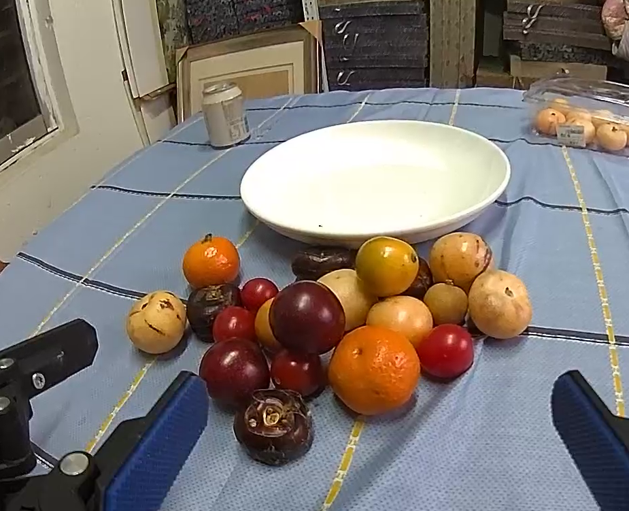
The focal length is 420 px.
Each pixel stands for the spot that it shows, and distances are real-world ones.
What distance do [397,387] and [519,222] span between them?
0.710ft

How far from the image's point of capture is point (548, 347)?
22.8 centimetres

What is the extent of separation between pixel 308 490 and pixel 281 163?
1.158 feet

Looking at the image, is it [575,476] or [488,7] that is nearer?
[575,476]

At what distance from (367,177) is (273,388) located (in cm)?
28.1

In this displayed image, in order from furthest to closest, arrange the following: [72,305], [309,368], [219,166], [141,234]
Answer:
1. [219,166]
2. [141,234]
3. [72,305]
4. [309,368]

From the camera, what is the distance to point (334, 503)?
7.13 inches

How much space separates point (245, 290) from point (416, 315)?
124 millimetres

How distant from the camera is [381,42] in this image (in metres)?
1.381

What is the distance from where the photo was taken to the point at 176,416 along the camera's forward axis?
96 millimetres

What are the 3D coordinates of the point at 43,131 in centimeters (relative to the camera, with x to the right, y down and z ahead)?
(-103.1, -45.1, 127.6)

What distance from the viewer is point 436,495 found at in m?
0.172

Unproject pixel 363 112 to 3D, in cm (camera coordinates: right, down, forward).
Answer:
(7.6, -23.4, 65.4)

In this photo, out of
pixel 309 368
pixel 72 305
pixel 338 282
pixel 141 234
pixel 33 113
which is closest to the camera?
pixel 309 368

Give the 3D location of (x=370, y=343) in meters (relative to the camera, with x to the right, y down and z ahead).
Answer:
(0.028, 0.046, 0.211)

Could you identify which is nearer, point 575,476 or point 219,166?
point 575,476

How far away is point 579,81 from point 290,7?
1316 millimetres

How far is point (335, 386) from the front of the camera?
0.700ft

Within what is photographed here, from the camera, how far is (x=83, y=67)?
1.281m

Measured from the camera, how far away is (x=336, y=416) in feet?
0.735

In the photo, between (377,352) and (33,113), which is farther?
(33,113)

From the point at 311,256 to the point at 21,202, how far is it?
4.472 ft

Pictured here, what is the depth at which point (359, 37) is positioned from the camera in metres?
1.394
